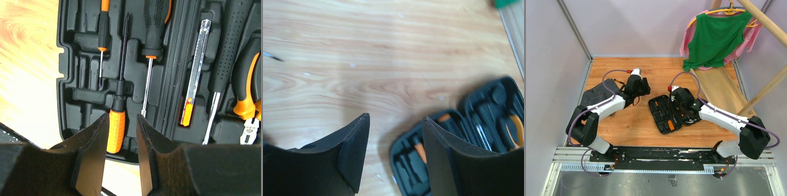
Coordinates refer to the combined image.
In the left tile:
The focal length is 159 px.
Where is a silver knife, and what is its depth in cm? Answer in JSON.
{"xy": [196, 73], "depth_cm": 18.6}
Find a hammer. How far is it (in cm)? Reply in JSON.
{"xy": [226, 53], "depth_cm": 18.0}
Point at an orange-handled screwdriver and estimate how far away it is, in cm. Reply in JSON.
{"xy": [116, 130], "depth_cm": 21.4}
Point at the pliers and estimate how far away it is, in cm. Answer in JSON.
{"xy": [248, 96], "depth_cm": 18.1}
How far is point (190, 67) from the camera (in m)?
0.19
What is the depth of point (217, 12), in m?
0.17
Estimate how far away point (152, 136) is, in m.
0.09
